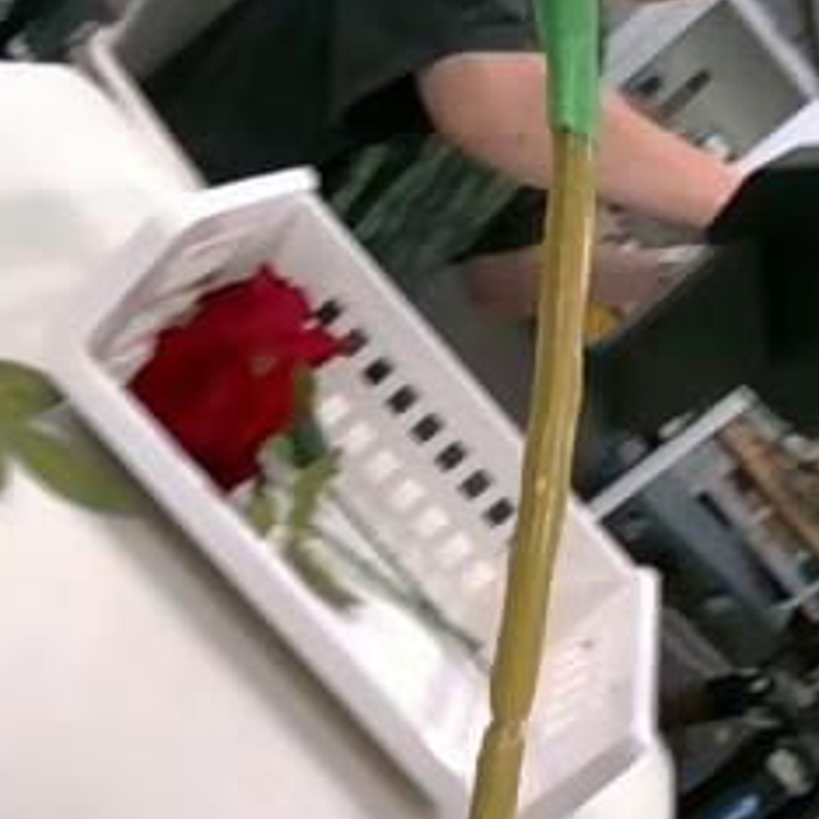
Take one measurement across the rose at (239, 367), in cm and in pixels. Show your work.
Physical span ≈ 7.6 cm
Opposite edges: (187, 315), (291, 419)
Apparent span = √((291 - 187)² + (419 - 315)²) = 147 px
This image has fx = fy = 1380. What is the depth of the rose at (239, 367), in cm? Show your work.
Depth = focal length × physical span / apparent span = 1380 × 7.6 / 147 = 71.3 cm
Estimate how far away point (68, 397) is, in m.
0.702
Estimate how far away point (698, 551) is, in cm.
415.2
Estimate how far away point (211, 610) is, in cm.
69.8
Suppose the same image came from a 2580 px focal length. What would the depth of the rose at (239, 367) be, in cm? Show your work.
Depth = focal length × physical span / apparent span = 2580 × 7.6 / 147 = 133.4 cm
